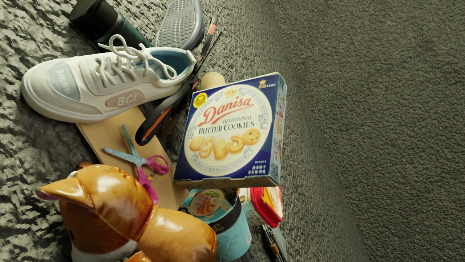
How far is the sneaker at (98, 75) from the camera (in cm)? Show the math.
Opposite edges: (31, 108), (188, 50)
Actual span across the line of sight: about 22.7 cm
Span in pixels = sqrt((188 - 31)^2 + (108 - 50)^2) = 167 px
Focal length: about 330 px
Depth = focal length * actual span / span in pixels = 330 * 22.7 / 167 = 44.9 cm
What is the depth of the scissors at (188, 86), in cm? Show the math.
Opposite edges: (230, 41), (135, 137)
Actual span across the line of sight: about 21.4 cm
Span in pixels = sqrt((230 - 135)^2 + (137 - 41)^2) = 135 px
Depth = focal length * actual span / span in pixels = 330 * 21.4 / 135 = 52.3 cm
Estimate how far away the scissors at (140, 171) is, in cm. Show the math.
Opposite edges: (103, 147), (157, 203)
Actual span across the line of sight: about 11.6 cm
Span in pixels = sqrt((157 - 103)^2 + (203 - 147)^2) = 78 px
Depth = focal length * actual span / span in pixels = 330 * 11.6 / 78 = 49.1 cm
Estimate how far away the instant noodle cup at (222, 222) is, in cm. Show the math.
Opposite edges: (180, 210), (243, 210)
Actual span across the line of sight: about 11.4 cm
Span in pixels = 243 - 180 = 63 px
Depth = focal length * actual span / span in pixels = 330 * 11.4 / 63 = 59.7 cm
